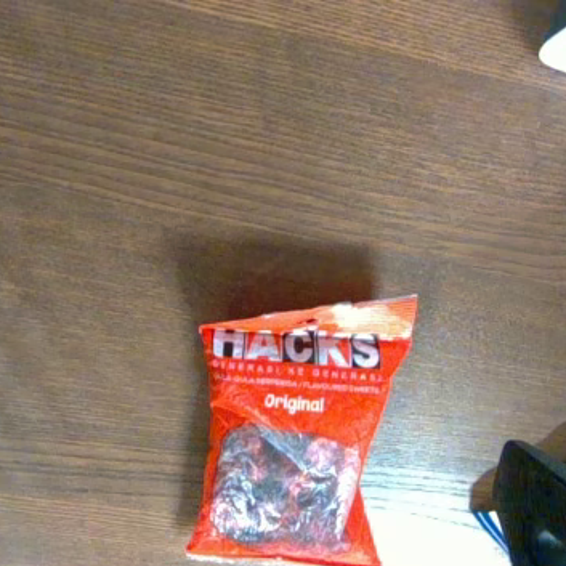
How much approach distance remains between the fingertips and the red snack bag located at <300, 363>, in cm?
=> 15.7 cm
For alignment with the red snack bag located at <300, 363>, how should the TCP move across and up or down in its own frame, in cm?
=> 3.0 cm right; 8.2 cm down
